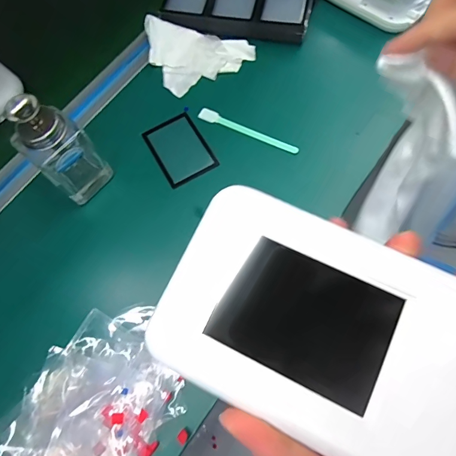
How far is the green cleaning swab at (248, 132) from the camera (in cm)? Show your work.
Edges: (199, 112), (298, 151)
Actual size: about 11.9 cm
Size in the image = sqrt((298 - 199)^2 + (151 - 112)^2) = 106 px
Focal length: about 370 px
Depth = focal length * actual size / size in the image = 370 * 11.9 / 106 = 41.5 cm
